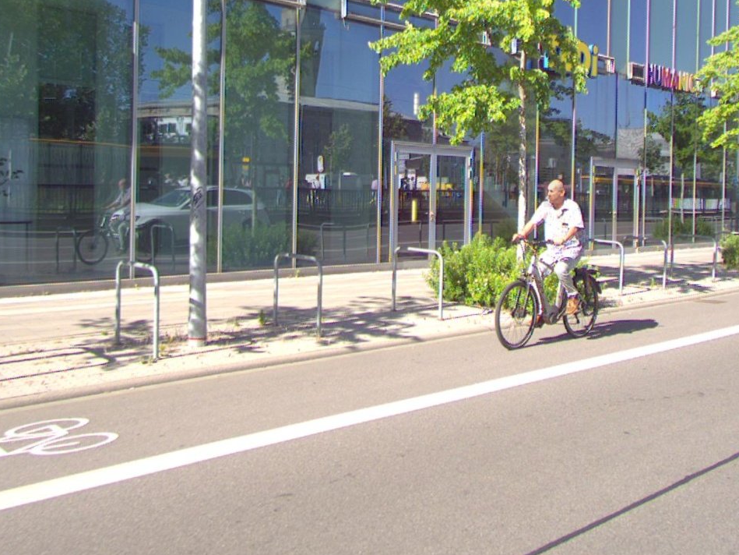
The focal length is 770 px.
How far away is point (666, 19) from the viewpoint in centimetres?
2139

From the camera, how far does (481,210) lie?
16.5 metres

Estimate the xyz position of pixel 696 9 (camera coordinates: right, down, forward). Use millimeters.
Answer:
(9527, -7515, 22351)

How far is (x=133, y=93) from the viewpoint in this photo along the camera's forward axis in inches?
428

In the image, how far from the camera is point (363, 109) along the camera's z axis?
14.3 meters

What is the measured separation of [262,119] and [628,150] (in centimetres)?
996

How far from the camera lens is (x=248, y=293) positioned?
439 inches

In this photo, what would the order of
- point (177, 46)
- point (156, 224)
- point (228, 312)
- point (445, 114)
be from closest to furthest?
point (228, 312) → point (445, 114) → point (177, 46) → point (156, 224)

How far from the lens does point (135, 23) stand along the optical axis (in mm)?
10737

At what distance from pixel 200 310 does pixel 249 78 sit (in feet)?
22.2

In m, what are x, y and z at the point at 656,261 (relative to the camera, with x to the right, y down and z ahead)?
(6.54, -0.39, 18.06)

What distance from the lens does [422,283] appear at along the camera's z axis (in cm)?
1293

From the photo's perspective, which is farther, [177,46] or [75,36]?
[177,46]

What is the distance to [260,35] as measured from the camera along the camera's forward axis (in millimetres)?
14882

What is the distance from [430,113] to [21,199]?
23.4 metres

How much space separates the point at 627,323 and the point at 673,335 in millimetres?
959

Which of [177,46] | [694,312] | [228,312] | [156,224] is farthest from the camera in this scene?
[156,224]

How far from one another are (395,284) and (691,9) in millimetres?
15031

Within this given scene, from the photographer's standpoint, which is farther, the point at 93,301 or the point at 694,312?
the point at 694,312

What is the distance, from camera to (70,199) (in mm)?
29853

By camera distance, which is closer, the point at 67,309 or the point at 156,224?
the point at 67,309

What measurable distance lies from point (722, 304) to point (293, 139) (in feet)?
23.6

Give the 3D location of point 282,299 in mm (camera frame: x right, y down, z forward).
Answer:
(-1221, 286, 10824)
